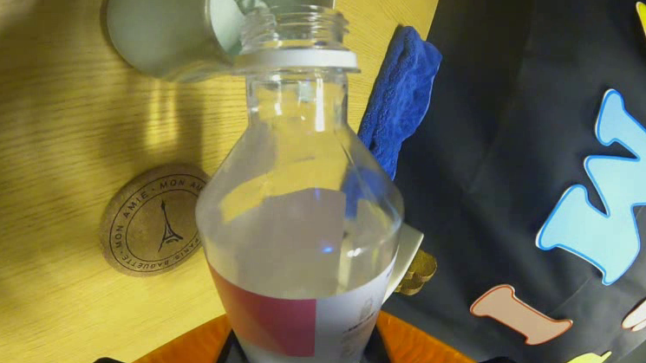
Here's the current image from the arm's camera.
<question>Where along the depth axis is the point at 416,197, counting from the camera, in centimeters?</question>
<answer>51 cm</answer>
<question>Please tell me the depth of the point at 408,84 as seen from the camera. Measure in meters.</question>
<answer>0.38 m</answer>
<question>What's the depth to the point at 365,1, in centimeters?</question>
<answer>23 cm</answer>
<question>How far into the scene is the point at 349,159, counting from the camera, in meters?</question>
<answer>0.07 m</answer>
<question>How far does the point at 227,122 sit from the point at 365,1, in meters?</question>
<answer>0.21 m</answer>
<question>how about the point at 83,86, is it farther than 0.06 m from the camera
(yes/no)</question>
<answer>Yes</answer>
